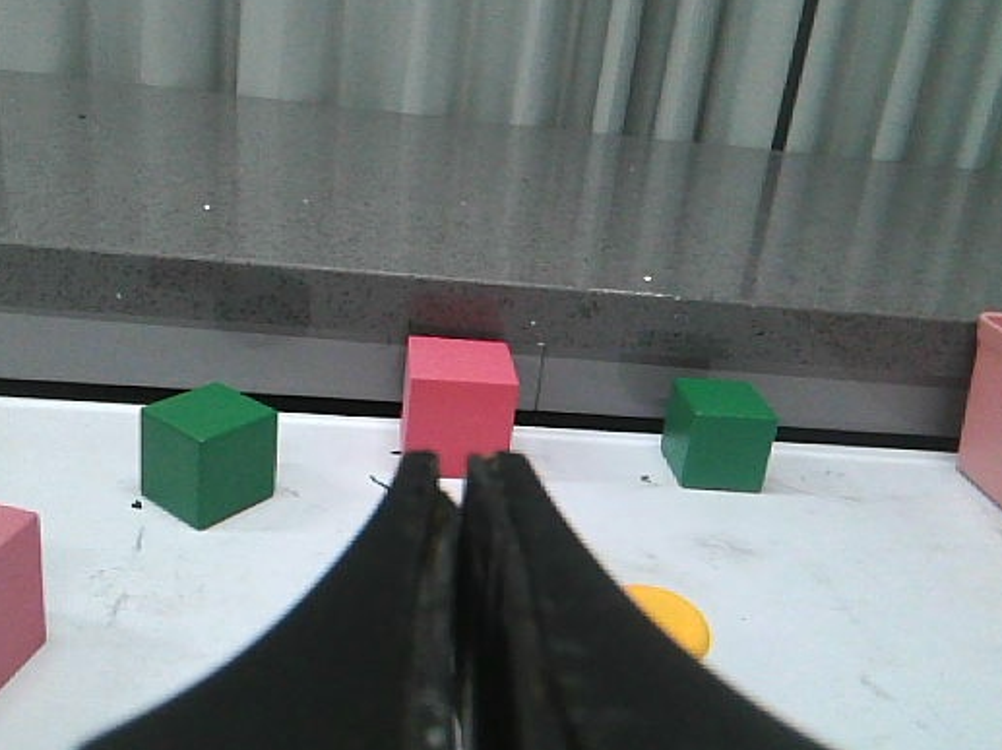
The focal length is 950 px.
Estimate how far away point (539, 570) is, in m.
0.089
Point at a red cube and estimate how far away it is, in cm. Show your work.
Location: (462, 386)
Edge pixels: (455, 476), (465, 339)
Size in the image = √((465 - 455)² + (476 - 339)²) = 137 px
Actual size ≈ 8.0 cm
Depth = focal length × actual size / size in the image = 950 × 8.0 / 137 = 55.5 cm
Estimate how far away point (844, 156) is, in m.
1.237
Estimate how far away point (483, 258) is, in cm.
61.2
